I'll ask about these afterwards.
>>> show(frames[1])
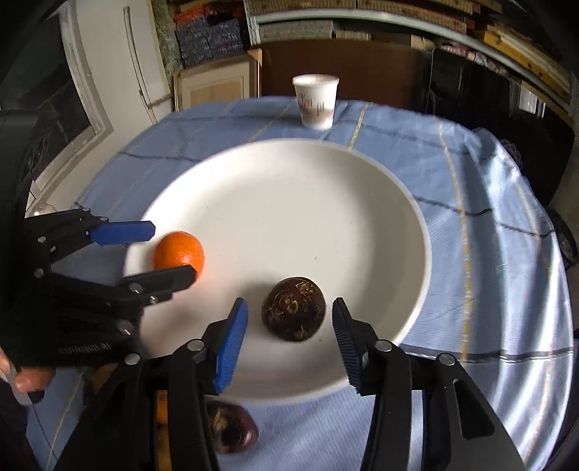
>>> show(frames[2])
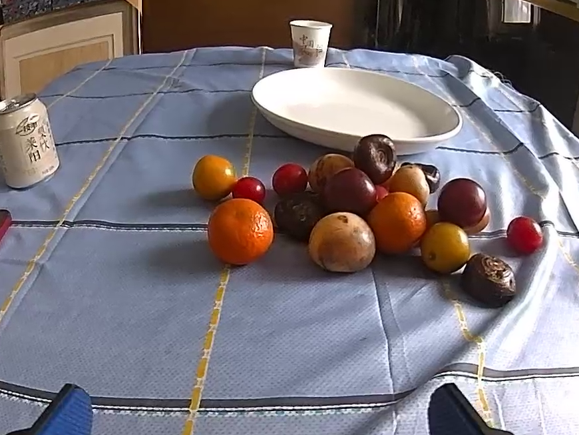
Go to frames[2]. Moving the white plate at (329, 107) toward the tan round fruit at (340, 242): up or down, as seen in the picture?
Down

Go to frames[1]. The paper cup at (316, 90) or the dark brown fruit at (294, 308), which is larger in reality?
The paper cup

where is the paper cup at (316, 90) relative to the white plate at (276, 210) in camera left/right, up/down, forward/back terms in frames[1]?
Right: 5.3 centimetres, up: 19.7 centimetres, forward: 5.5 centimetres

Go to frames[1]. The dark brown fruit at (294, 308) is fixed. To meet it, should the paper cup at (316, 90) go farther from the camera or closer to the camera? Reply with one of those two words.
Closer

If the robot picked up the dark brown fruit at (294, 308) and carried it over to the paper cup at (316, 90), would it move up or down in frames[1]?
Up

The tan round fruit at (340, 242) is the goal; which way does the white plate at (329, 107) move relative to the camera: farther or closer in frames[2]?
Closer

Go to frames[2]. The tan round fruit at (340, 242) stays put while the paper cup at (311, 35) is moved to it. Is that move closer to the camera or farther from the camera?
Closer

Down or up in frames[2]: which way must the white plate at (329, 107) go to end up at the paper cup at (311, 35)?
Up

